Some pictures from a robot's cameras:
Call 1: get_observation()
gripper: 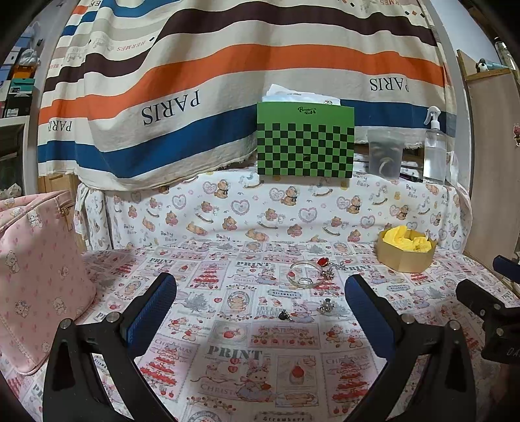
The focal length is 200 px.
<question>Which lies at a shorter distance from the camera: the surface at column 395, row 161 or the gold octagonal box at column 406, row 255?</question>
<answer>gold octagonal box at column 406, row 255</answer>
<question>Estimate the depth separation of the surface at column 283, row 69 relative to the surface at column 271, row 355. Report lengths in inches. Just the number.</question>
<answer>8.1</answer>
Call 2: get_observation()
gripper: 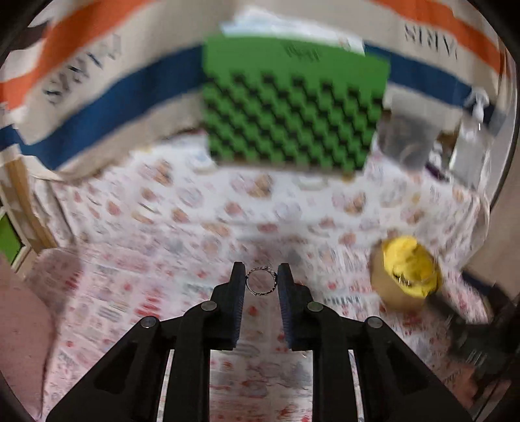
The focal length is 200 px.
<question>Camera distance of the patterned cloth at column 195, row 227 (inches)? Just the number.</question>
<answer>11.9</answer>
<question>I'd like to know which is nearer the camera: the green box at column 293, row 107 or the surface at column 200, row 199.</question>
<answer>green box at column 293, row 107</answer>
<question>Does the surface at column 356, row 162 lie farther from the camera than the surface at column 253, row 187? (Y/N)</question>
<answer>N</answer>
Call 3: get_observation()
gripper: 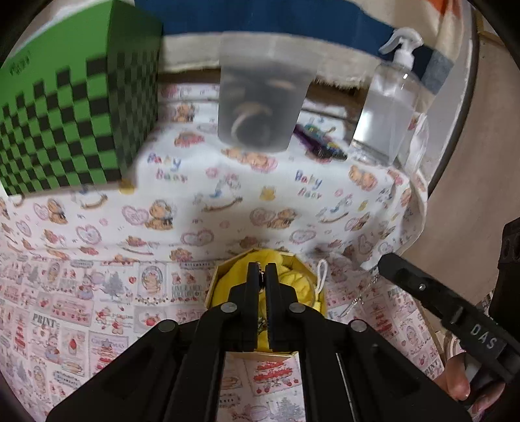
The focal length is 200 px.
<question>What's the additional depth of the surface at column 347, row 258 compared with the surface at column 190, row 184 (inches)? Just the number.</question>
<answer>5.1</answer>
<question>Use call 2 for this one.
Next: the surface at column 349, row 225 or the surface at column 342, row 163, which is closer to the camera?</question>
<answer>surface at column 342, row 163</answer>
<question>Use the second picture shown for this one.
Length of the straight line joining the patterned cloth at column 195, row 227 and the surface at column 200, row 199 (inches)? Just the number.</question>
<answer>2.4</answer>
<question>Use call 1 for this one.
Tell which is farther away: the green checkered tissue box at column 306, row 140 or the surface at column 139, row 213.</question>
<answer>surface at column 139, row 213</answer>
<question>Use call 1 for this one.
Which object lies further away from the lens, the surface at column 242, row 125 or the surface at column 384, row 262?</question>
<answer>surface at column 242, row 125</answer>
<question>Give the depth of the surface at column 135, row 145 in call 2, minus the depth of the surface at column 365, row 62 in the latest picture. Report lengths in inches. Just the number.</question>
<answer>2.1</answer>
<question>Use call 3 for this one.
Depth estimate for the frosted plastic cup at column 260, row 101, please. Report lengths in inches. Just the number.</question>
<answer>5.8</answer>
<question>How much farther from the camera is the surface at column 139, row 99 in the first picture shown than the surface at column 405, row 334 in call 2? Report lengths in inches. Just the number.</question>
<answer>3.9</answer>
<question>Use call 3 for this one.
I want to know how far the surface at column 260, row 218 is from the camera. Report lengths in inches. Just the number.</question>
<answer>8.5</answer>
